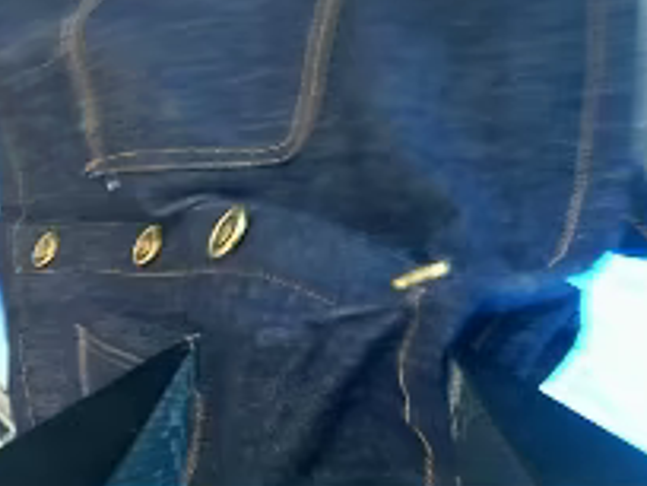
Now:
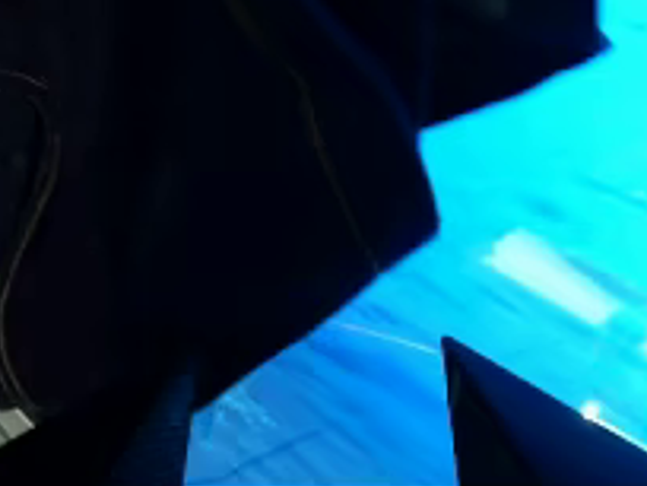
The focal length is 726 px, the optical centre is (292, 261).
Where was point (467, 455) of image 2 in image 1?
on the gripper
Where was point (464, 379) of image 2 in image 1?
on the gripper
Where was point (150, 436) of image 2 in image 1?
on the gripper
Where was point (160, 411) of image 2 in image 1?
on the gripper
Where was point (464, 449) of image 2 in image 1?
on the gripper
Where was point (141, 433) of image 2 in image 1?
on the gripper
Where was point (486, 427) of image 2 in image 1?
on the gripper
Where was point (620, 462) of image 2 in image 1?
on the gripper
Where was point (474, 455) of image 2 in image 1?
on the gripper
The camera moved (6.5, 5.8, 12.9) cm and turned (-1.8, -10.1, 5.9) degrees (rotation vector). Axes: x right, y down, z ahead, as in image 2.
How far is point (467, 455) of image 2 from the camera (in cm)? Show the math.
Match in image 1: it moves with the camera, so can't triangulate
Estimated depth ≈ 14.7 cm
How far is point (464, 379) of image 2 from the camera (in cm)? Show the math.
Match in image 1: it moves with the camera, so can't triangulate
Estimated depth ≈ 14.6 cm
